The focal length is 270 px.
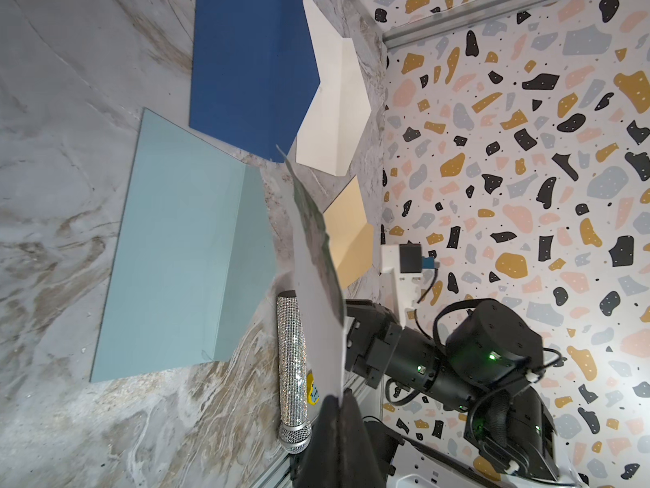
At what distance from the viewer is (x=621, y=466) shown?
1.705ft

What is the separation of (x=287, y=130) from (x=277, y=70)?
2.62 inches

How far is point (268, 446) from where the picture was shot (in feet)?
1.345

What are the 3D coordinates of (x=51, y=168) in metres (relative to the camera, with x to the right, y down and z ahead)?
(-0.190, -0.049, 0.206)

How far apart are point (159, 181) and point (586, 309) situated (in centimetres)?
76.6

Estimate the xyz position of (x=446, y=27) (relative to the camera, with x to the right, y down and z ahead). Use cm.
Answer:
(26.3, -43.4, 58.7)

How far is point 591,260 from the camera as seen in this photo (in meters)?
0.517

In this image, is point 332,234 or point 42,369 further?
point 332,234

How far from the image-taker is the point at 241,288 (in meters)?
0.345

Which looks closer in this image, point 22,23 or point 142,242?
point 22,23

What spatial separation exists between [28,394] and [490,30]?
2.751 ft

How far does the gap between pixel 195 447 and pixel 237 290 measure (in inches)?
6.68

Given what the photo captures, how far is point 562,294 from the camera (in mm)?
549

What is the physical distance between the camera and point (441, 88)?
2.052ft

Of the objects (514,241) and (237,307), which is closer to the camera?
(237,307)

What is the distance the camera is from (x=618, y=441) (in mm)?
520

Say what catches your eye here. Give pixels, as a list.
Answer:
- white letter paper [315, 271]

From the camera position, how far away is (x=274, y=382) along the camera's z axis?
1.340ft
